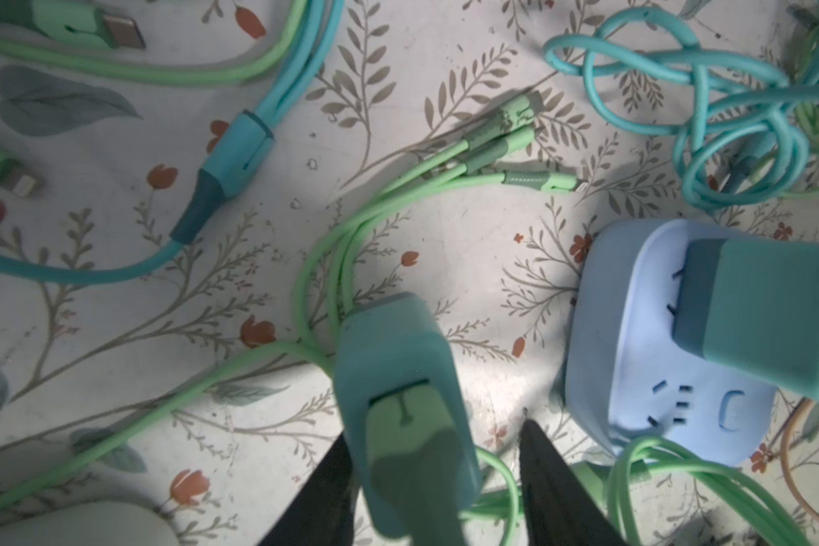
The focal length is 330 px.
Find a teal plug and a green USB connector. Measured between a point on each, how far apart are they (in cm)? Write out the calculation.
Teal plug: at (793, 312), depth ≈ 9.2 cm
Green USB connector: at (76, 23), depth ≈ 8.9 cm
Offset across the image ≈ 21.0 cm
Depth offset = 9.2 - 8.9 = 0.3 cm
Straight-line distance = sqrt(offset across the image^2 + depth offset^2) = sqrt(21.0^2 + 0.3^2) = 21.0 cm
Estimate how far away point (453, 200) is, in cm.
13.2
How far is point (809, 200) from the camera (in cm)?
19.4
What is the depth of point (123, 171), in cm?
10.1
